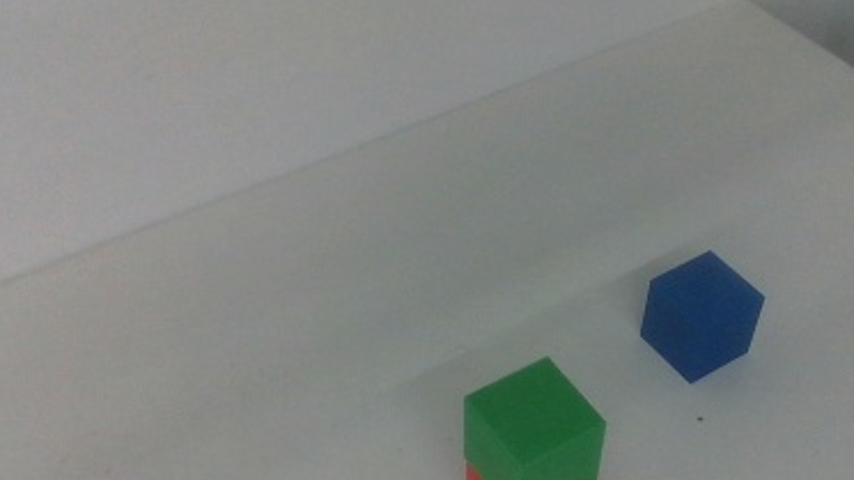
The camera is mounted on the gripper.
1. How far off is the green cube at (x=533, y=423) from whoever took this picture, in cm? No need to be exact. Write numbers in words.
forty-nine centimetres
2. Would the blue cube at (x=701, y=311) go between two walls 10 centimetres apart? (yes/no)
yes
